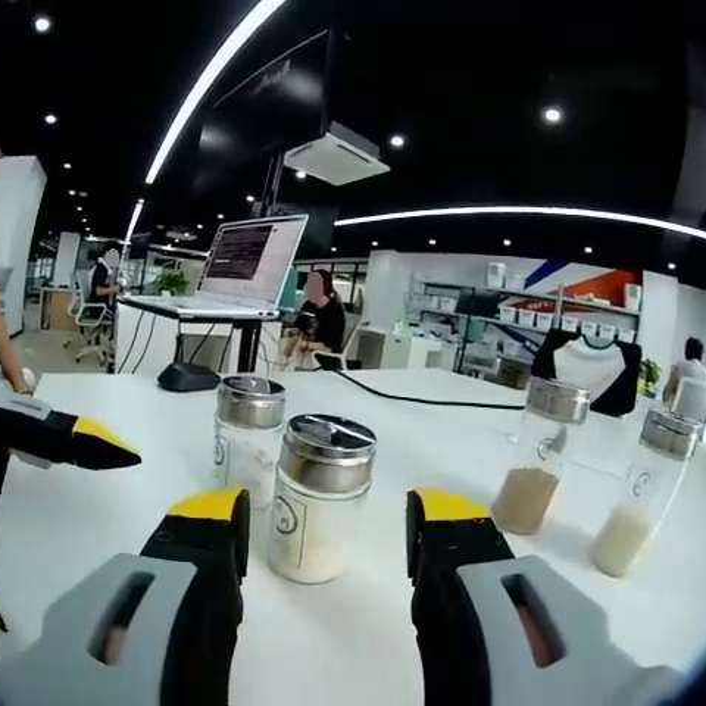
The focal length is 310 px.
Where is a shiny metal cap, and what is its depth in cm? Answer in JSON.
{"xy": [250, 400], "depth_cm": 17.8}
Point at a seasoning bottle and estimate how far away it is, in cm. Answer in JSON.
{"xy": [558, 405], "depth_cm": 17.3}
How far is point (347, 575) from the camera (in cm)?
14.4
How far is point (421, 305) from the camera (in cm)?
530.1
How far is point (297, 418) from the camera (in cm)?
14.6
